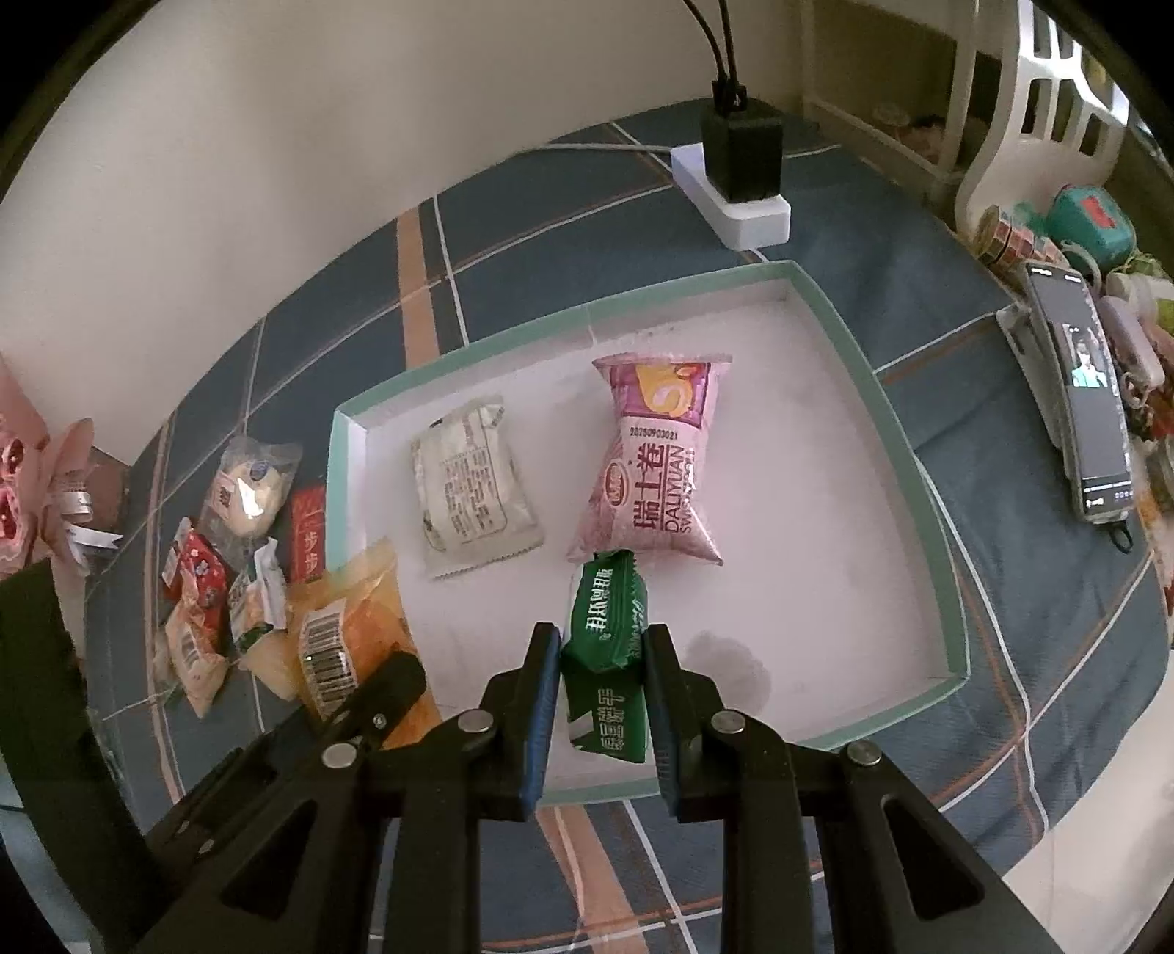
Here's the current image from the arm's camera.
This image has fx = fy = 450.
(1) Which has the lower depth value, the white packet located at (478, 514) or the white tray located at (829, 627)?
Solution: the white tray
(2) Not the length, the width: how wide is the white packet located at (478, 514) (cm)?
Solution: ~5.4 cm
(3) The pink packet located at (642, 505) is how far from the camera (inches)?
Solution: ~7.0 in
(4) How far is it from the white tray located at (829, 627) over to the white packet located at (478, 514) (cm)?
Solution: ~17.5 cm
